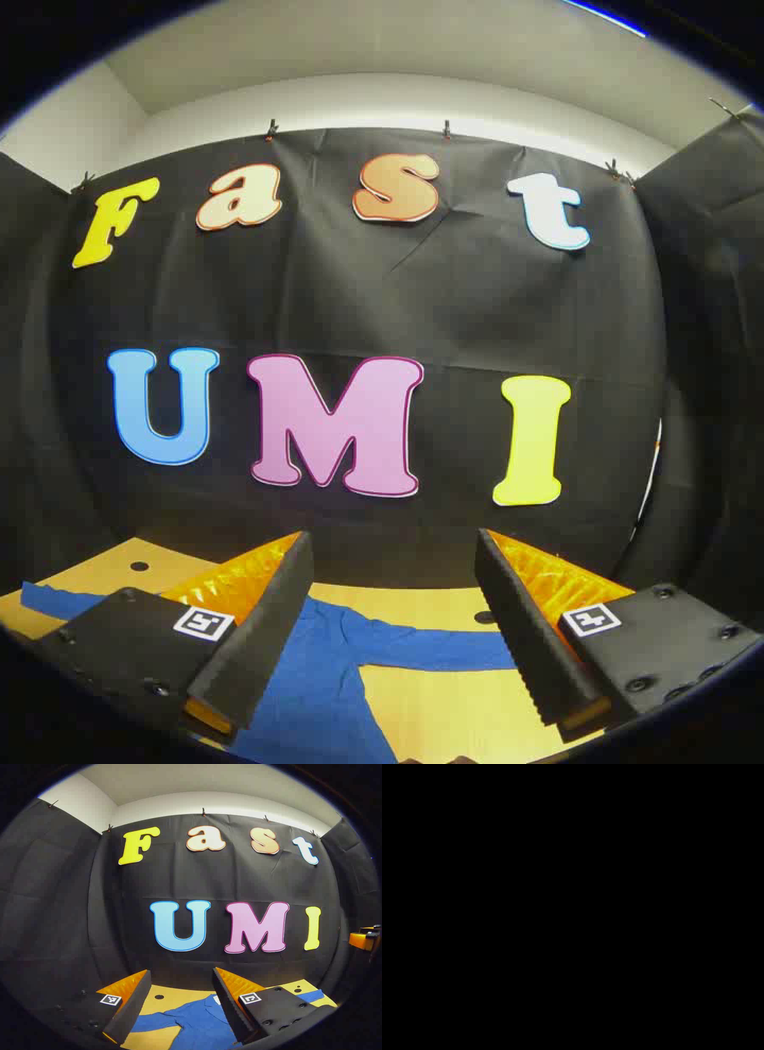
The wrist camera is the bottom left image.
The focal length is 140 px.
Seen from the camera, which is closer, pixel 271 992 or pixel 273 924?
pixel 271 992

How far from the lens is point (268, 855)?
64.9 cm

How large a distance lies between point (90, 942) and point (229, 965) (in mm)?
894

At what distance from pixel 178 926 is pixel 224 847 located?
23.04 inches

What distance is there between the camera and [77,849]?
629 mm

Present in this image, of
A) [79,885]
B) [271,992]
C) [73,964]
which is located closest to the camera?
[271,992]

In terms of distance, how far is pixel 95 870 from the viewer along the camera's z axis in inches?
29.82

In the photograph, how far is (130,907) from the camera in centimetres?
77.7

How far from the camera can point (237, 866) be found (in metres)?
0.69

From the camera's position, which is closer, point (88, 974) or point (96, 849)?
point (88, 974)

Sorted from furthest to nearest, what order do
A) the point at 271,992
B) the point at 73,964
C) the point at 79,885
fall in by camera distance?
the point at 79,885
the point at 73,964
the point at 271,992

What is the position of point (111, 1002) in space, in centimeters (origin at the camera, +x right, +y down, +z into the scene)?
(-4.9, 6.9, 5.4)

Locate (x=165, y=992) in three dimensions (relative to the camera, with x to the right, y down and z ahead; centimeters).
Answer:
(-14.5, 61.1, 68.1)

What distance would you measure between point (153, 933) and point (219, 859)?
0.62 m

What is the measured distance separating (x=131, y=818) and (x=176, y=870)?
0.78 metres

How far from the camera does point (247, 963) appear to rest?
65.6cm

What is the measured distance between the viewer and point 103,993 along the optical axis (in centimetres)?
6.9

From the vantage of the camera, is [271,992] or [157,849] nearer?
[271,992]

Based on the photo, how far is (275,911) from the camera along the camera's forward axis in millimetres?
616

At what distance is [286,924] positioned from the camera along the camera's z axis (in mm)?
602

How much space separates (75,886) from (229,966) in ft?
3.68

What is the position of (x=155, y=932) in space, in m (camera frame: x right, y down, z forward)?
(-0.197, 0.163, 0.742)

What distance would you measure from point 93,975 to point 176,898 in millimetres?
828
